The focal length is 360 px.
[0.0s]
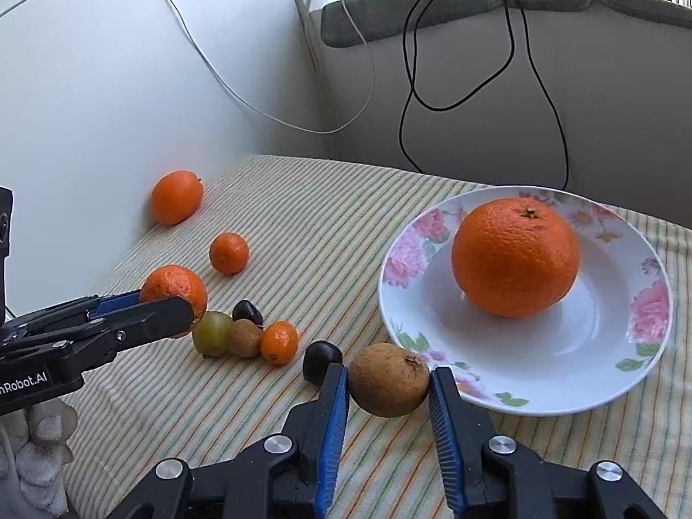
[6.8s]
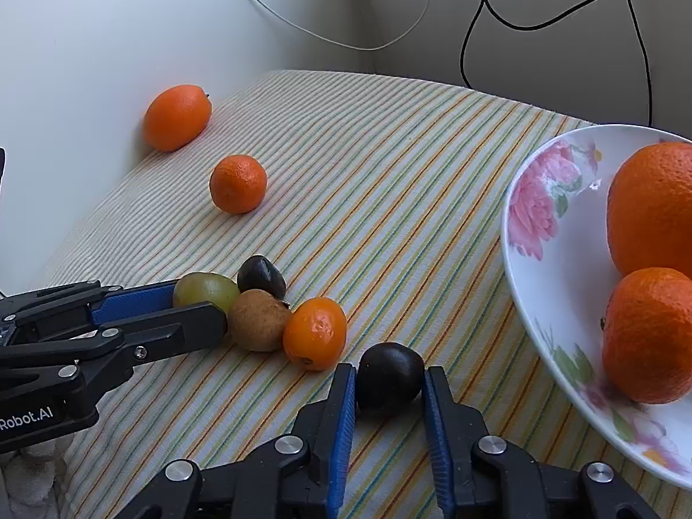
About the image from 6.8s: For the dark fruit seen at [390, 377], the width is 2.2 cm.
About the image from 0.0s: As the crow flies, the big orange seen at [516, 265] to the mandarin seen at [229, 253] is 23.4 cm.
